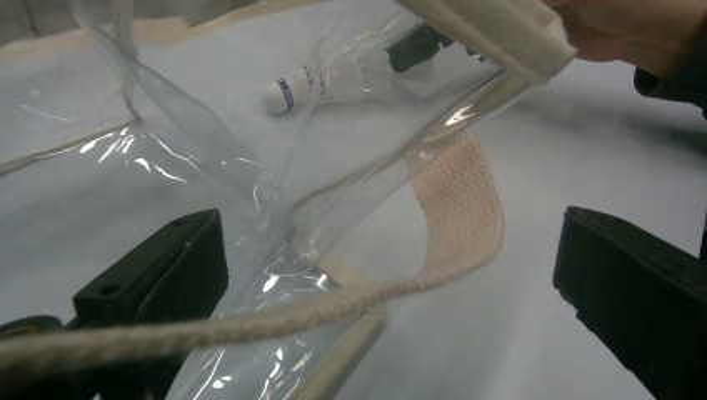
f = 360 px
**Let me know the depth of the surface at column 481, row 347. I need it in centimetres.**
17.7 cm.

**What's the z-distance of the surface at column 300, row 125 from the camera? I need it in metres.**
0.296 m.

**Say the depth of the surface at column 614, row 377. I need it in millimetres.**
173 mm.

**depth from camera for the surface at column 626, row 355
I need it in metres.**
0.074 m.

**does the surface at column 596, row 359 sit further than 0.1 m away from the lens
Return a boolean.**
True

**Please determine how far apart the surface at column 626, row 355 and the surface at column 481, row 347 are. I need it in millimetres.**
110 mm.

